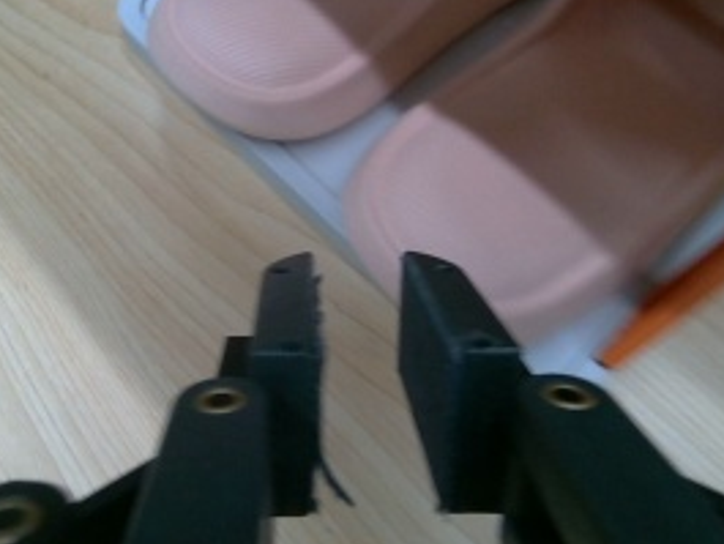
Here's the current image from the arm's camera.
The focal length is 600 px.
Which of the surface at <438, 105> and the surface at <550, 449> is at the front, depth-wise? the surface at <550, 449>
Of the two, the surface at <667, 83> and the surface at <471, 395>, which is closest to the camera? the surface at <471, 395>
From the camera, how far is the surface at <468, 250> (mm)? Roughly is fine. around 194 millimeters
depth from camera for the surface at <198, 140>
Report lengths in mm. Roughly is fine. around 233 millimeters
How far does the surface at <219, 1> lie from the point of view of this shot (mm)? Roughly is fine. around 213 millimeters
